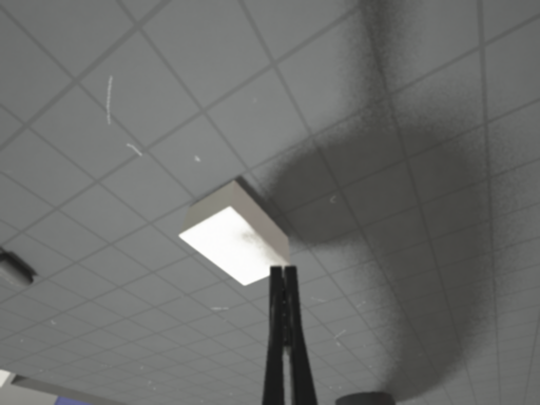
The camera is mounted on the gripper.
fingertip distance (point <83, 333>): 9.0in
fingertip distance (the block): 1.1in
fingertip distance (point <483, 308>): 8.3in
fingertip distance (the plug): 6.8in
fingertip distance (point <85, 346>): 10.0in
